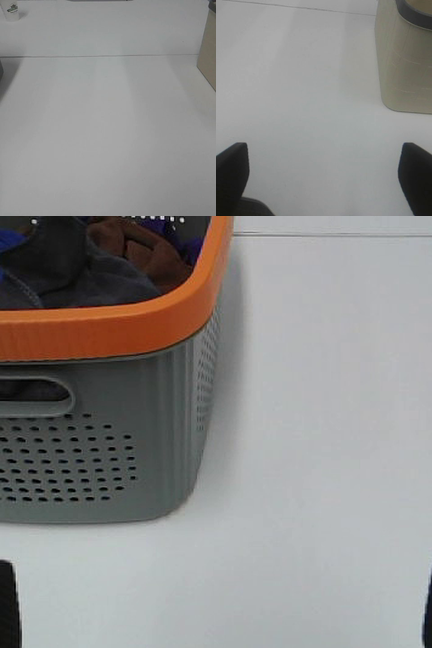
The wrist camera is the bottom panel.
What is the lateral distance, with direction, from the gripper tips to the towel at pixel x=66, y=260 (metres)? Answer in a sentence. I need to move sideways to line up with the towel at pixel x=66, y=260, and the move is 0.114 m left.
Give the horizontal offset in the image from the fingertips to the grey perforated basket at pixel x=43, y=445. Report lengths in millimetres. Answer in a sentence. The sideways correction needed to align the end effector with the grey perforated basket at pixel x=43, y=445 is 102 mm left.
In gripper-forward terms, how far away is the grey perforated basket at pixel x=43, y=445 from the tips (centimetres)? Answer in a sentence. Along where the gripper points, the separation between its tips and the grey perforated basket at pixel x=43, y=445 is 23.2 cm.
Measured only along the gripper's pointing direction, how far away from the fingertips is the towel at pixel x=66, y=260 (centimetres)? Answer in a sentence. Ignoring sideways offset, the towel at pixel x=66, y=260 is ahead of the fingertips along the gripper's pointing direction by 38.3 cm.
